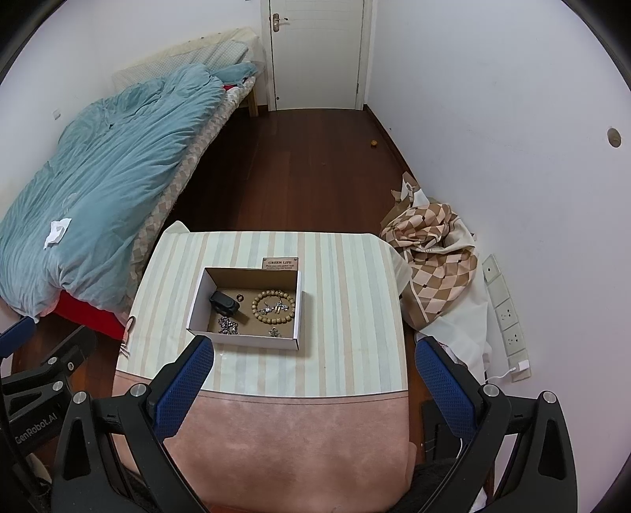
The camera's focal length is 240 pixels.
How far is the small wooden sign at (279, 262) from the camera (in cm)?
50.0
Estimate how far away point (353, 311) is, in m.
0.44
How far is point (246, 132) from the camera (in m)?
1.75
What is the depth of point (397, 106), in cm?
132.8
